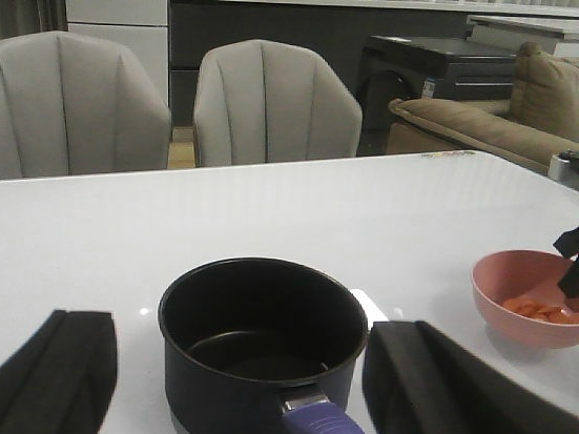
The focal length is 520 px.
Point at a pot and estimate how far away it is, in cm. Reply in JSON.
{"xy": [265, 335], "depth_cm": 50.7}
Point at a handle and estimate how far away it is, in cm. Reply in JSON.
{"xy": [321, 425], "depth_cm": 31.5}
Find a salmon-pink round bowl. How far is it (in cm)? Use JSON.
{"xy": [508, 273], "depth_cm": 57.2}
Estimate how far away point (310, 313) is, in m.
0.478
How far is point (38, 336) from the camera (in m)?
0.104
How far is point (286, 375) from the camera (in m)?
0.467
